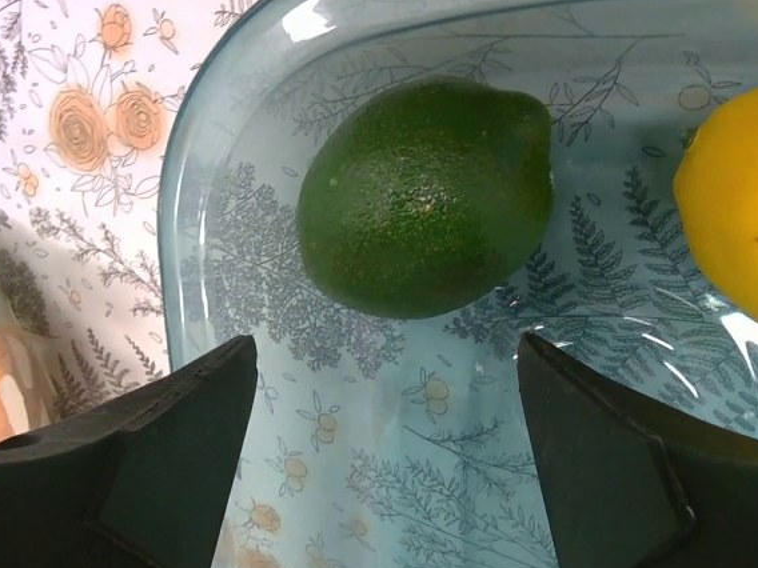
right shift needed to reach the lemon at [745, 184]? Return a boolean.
True
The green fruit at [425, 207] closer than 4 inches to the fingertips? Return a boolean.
True
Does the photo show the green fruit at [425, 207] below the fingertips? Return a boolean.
False
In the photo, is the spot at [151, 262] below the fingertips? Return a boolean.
False
